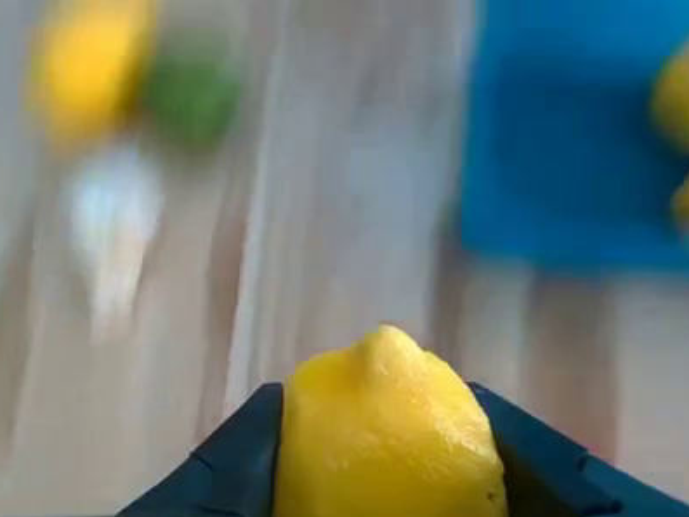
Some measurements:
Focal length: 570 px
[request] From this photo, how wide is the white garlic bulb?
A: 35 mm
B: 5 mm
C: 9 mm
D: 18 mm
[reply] A
